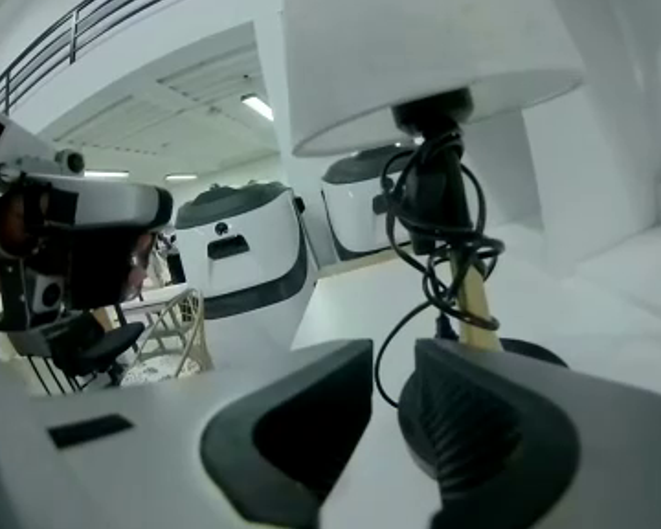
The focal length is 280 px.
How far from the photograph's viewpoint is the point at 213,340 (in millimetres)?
1237

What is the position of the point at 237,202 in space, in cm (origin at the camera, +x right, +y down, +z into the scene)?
(-38.2, -23.9, 110.9)

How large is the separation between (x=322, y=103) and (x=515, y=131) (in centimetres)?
59.2

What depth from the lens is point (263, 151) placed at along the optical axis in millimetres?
4995

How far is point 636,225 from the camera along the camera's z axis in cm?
25.8

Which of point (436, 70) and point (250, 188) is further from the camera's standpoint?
point (250, 188)

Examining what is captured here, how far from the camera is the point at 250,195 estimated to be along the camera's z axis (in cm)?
113.6

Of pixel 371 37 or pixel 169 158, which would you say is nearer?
pixel 371 37

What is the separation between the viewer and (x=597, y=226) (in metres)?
0.267

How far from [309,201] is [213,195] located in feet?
2.634

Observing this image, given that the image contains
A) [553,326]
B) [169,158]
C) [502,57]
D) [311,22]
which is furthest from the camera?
[169,158]

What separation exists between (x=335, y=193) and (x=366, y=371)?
1.123m

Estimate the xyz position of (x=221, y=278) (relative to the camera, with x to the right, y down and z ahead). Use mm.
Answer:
(-446, 64, 1146)

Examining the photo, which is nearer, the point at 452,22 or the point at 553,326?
the point at 452,22

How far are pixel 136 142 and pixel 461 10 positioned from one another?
522.3cm

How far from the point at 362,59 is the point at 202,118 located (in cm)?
439.9

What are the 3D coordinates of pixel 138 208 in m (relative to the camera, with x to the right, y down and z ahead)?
(-0.122, -0.030, 0.161)

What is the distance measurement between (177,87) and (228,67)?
0.699m

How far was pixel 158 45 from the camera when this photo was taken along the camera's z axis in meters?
1.762

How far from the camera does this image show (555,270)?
29.6 cm

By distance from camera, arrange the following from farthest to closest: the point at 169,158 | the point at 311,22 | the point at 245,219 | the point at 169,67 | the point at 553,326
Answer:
1. the point at 169,158
2. the point at 169,67
3. the point at 245,219
4. the point at 553,326
5. the point at 311,22

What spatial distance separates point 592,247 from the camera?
0.904ft

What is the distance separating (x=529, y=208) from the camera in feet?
1.682
